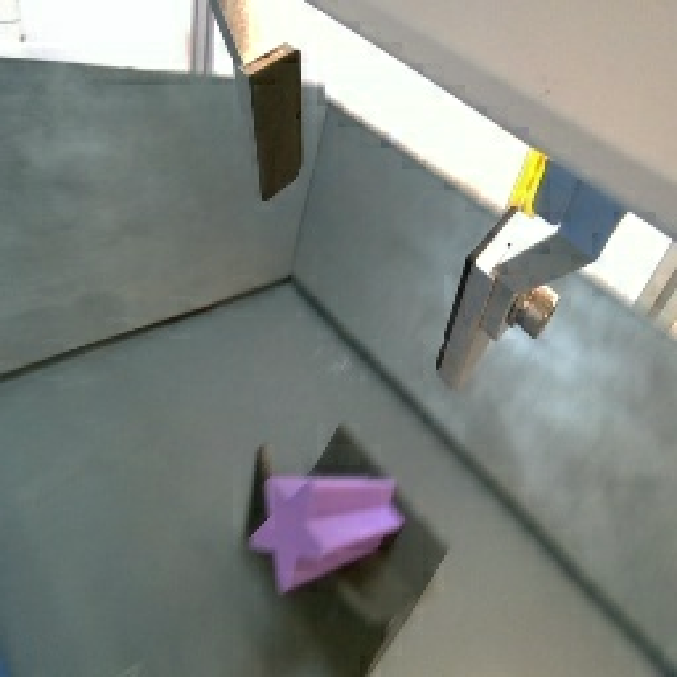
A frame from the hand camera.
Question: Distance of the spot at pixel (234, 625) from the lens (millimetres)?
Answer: Depth: 283 millimetres.

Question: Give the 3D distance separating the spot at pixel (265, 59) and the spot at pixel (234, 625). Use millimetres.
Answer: 269 millimetres or so.

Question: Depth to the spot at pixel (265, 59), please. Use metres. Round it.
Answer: Around 0.12 metres.

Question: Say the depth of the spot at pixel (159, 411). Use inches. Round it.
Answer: 15 inches.

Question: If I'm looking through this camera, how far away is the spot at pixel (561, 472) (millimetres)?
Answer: 405 millimetres from the camera.

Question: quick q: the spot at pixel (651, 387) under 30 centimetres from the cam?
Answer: No

